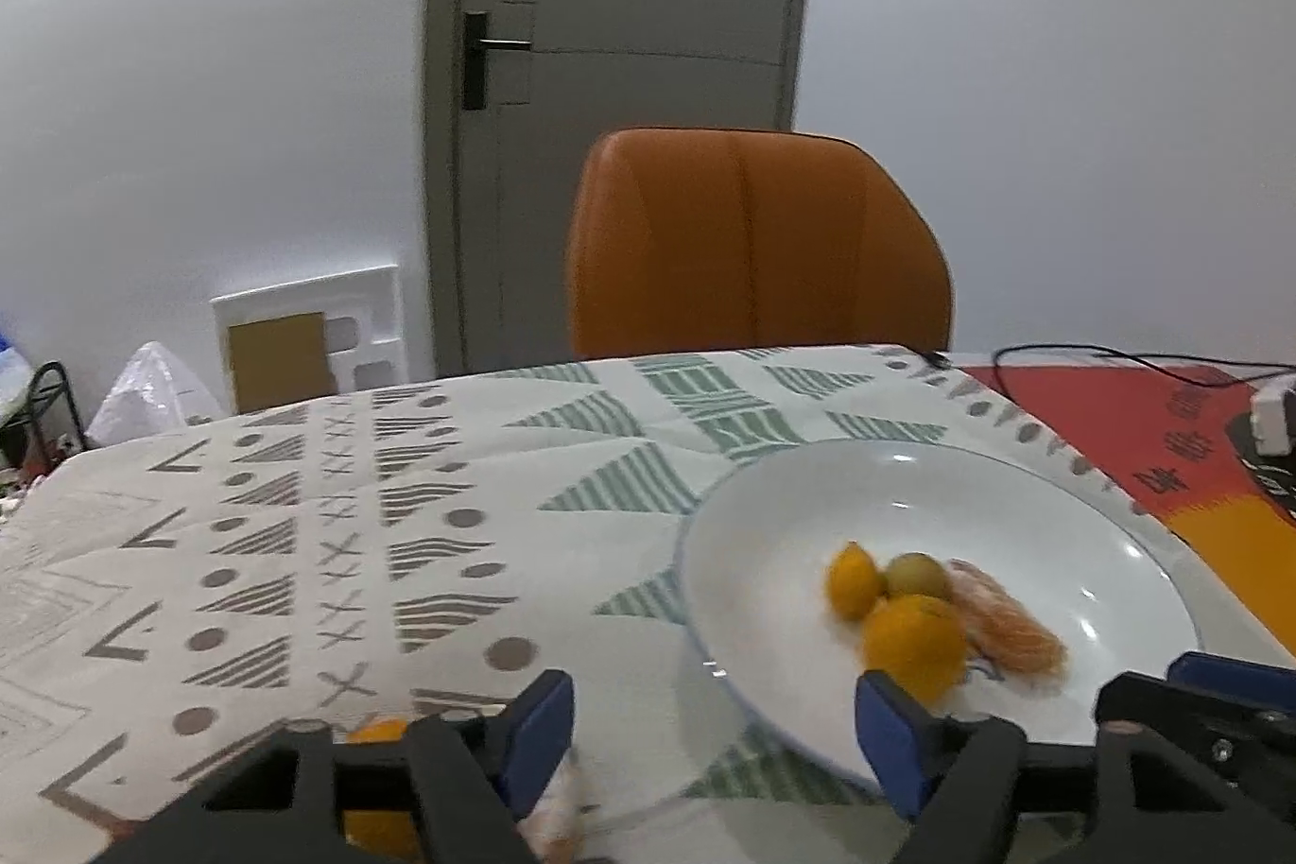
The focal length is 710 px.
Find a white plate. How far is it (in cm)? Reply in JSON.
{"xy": [1028, 492], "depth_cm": 30.9}
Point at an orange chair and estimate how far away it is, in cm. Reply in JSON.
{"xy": [753, 246], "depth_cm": 75.5}
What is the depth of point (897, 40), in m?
1.13
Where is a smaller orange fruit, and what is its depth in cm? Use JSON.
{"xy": [855, 581], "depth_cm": 26.8}
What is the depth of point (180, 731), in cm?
18.6
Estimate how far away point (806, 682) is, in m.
0.24
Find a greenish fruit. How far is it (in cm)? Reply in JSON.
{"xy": [916, 574], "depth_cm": 26.1}
